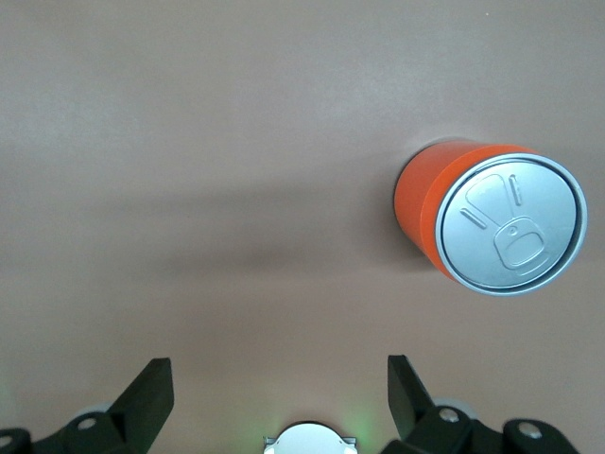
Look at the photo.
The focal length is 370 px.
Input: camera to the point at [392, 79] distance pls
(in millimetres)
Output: 565 mm
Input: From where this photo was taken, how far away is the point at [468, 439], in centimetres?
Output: 10 cm
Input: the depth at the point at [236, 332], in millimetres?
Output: 688 mm
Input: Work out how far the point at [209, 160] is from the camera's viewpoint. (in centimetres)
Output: 61 cm
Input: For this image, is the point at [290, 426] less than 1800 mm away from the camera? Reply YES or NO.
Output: YES
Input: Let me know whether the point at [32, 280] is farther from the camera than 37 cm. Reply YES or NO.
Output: YES
